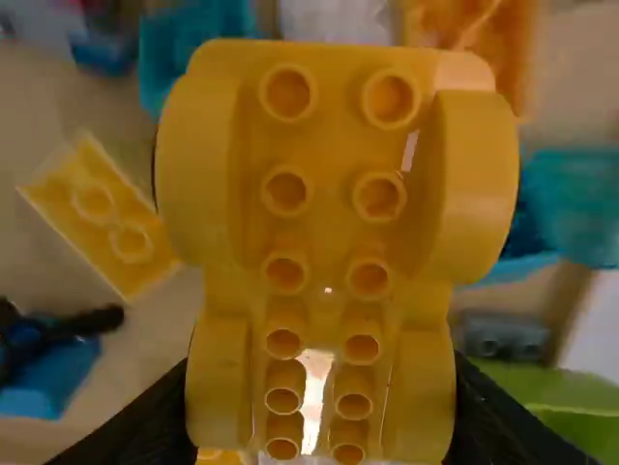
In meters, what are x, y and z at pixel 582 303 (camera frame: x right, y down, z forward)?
(0.109, 0.028, 0.153)

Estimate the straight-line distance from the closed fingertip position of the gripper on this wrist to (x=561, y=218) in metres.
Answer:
0.086

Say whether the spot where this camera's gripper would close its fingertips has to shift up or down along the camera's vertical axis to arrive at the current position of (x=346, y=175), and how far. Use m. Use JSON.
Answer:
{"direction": "up", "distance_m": 0.045}

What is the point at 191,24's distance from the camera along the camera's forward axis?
0.351ft

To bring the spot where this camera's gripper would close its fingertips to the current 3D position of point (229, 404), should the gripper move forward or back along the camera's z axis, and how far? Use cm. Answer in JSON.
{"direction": "back", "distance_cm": 2.3}

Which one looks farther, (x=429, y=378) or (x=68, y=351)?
(x=68, y=351)

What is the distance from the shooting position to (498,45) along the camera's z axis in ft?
0.329

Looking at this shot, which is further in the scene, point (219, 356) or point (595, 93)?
point (595, 93)

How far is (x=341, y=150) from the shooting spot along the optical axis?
0.062 metres

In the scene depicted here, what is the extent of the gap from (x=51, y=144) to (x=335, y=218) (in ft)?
0.414

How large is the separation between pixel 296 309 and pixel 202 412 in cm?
2.6

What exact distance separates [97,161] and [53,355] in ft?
0.279

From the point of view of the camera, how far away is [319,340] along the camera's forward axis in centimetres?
7.9

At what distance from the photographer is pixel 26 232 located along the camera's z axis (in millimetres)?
151

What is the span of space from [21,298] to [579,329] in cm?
24.2

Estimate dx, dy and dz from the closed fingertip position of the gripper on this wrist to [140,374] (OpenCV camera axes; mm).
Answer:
(-84, 31, 83)

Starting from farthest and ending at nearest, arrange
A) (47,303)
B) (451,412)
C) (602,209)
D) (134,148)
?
(47,303), (134,148), (602,209), (451,412)

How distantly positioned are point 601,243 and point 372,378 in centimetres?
8.0

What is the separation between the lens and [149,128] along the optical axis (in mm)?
133

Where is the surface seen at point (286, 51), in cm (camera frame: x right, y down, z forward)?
(-0.5, -2.9, 5.9)

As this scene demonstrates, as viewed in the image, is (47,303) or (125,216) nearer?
(125,216)

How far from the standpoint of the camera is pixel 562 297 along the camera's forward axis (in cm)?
15.2

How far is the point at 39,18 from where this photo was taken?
0.105m

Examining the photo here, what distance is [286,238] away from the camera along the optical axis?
2.70 inches

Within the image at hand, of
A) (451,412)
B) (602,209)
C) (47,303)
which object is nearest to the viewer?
(451,412)

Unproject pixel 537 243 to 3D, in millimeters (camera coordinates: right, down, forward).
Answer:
(67, 2, 115)

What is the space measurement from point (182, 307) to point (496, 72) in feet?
0.472
